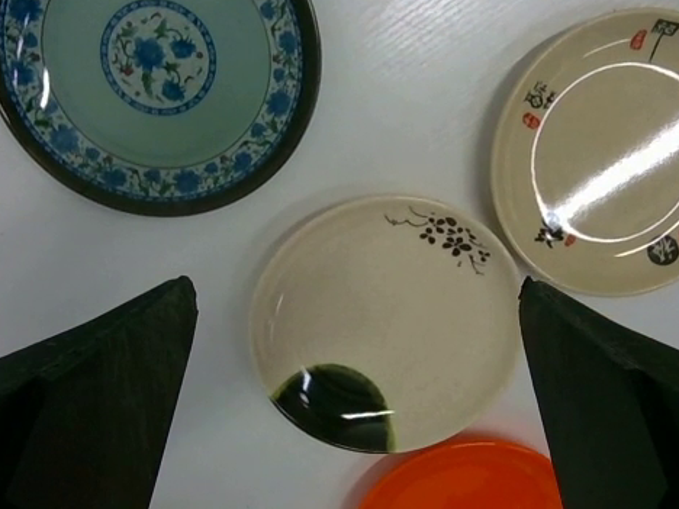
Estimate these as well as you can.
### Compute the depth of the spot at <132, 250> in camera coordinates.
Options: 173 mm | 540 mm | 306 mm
306 mm

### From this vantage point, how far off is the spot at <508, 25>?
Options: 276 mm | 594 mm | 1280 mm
276 mm

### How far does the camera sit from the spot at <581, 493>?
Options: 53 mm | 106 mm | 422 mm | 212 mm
106 mm

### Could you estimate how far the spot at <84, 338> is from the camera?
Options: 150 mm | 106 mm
106 mm

